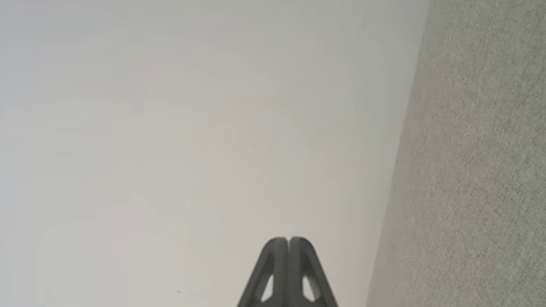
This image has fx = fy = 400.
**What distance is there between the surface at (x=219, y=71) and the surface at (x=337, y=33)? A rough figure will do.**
A straight line from the surface at (x=219, y=71) to the surface at (x=337, y=33) would be 17 centimeters long.

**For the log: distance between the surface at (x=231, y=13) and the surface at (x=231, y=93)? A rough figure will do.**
The surface at (x=231, y=93) lies at a distance from the surface at (x=231, y=13) of about 10 centimeters.

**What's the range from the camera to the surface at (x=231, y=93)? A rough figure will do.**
Relative to the camera, the surface at (x=231, y=93) sits at a depth of 57 centimeters.

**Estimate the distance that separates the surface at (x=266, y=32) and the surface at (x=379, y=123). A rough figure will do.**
As the crow flies, the surface at (x=266, y=32) to the surface at (x=379, y=123) is 21 centimeters.

